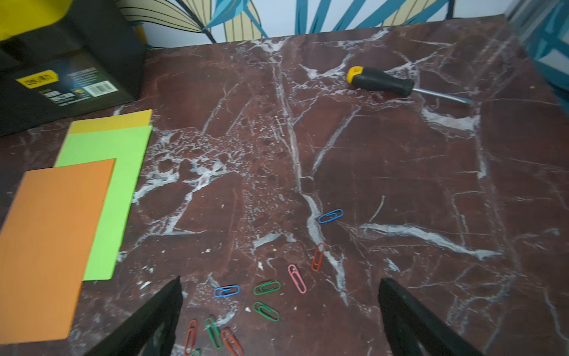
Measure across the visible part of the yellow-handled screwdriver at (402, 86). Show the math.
Actual span ≈ 16.5 cm
Endpoints: (347, 74), (472, 103)
Span in pixels = √((472 - 347)² + (103 - 74)²) = 128 px
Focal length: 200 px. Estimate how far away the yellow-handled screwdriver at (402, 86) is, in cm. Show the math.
Distance from the camera = focal length · actual span / span in pixels = 200 · 16.5 / 128 = 25.8 cm
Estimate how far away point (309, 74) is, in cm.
32.5
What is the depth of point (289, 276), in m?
0.213
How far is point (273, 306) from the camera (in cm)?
20.4
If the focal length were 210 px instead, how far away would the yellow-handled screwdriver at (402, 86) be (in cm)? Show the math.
Distance from the camera = focal length · actual span / span in pixels = 210 · 16.5 / 128 = 27.1 cm
